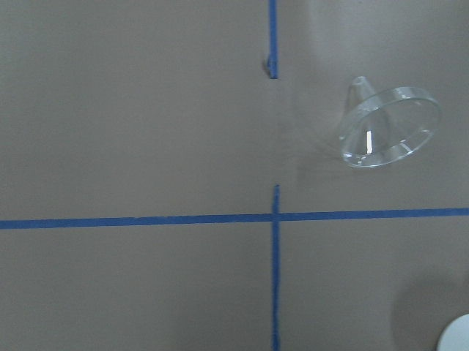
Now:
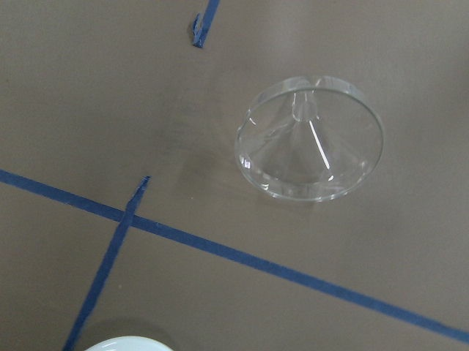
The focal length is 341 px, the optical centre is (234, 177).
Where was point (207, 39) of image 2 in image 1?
[279, 69]
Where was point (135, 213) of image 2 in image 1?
[278, 212]
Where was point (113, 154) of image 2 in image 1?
[249, 178]
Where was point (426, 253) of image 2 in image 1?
out of view
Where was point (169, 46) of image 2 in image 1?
[254, 85]
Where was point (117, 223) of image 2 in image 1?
[270, 222]
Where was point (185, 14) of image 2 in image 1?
[255, 56]
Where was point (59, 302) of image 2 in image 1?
[257, 281]
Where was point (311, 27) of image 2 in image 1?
[348, 30]
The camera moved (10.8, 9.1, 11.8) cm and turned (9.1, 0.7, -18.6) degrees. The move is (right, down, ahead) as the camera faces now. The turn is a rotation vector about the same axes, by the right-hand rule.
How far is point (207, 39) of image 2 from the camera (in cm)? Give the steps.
In image 1: (279, 69)
Lens distortion: small
Without the rotation = (279, 69) rotated by (-9.1, -0.7, 18.6) degrees = (296, 144)
Parallax in y = 144 - 39 = 105 px
Pixels from centre = 144 - 177 = -33 px
Depth = (focal length * move down - pixels from centre * move ahead) / parallax = (341 * 9.1 - (-33) * 11.8) / 105 = (3103.1 - (-389.4)) / 105 = 3492.5 / 105 = 33.3 cm
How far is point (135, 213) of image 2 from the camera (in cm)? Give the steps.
In image 1: (278, 212)
Lens distortion: small
Without the rotation = (278, 212) rotated by (-9.1, -0.7, 18.6) degrees = (252, 279)
Parallax in x = 252 - 135 = 117 px
Pixels from centre = 252 - 234 = 18 px
Depth = (focal length * move right - pixels from centre * move ahead) / parallax = (341 * 10.8 - 18 * 11.8) / 117 = (3682.8 - 212.4) / 117 = 3470.4 / 117 = 29.7 cm
